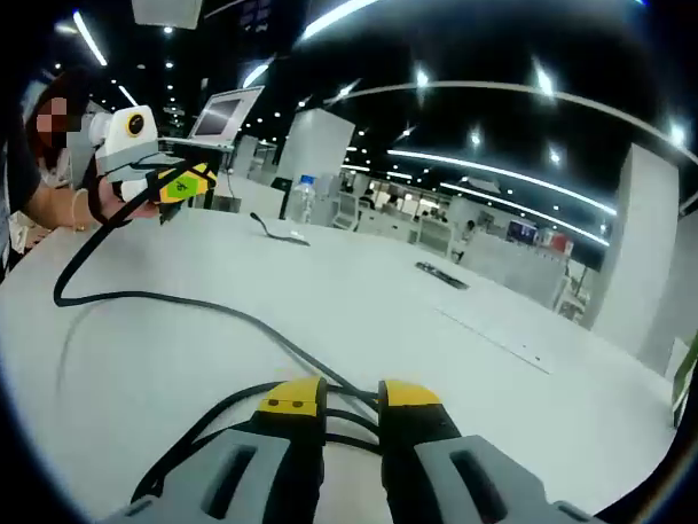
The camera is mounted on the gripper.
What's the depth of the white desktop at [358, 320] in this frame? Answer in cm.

The white desktop at [358, 320] sits 25.2 centimeters from the camera.

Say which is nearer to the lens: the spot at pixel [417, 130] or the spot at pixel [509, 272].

Of the spot at pixel [417, 130] and the spot at pixel [509, 272], the shallower in depth is the spot at pixel [509, 272].

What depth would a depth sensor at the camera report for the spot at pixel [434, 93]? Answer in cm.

In this image, the depth of the spot at pixel [434, 93] is roughly 286.3 centimeters.

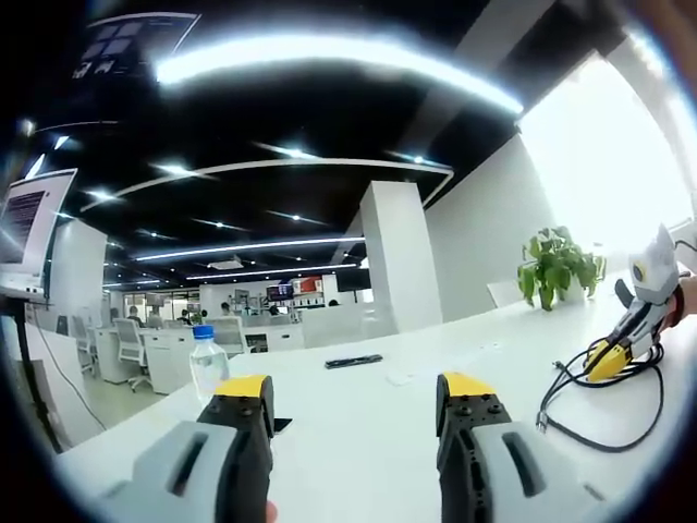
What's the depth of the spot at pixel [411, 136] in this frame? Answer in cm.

The spot at pixel [411, 136] sits 246.3 centimeters from the camera.

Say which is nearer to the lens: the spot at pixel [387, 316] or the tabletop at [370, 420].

Of the spot at pixel [387, 316] and the tabletop at [370, 420], the shallower in depth is the tabletop at [370, 420].

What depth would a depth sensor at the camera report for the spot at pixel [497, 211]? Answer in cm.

In this image, the depth of the spot at pixel [497, 211] is roughly 255.3 centimeters.

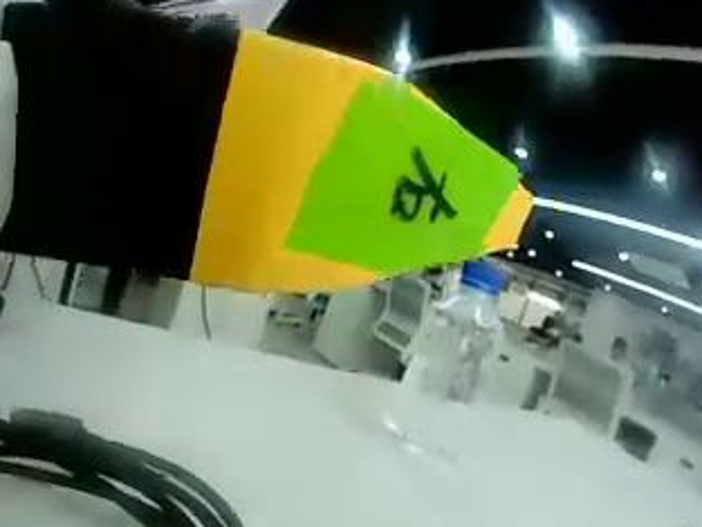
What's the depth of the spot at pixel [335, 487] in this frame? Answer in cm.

The spot at pixel [335, 487] sits 22.2 centimeters from the camera.

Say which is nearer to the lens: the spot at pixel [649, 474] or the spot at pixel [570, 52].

Of the spot at pixel [649, 474] and the spot at pixel [570, 52], the shallower in depth is the spot at pixel [649, 474].

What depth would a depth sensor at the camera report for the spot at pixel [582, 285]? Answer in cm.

In this image, the depth of the spot at pixel [582, 285] is roughly 515.5 centimeters.

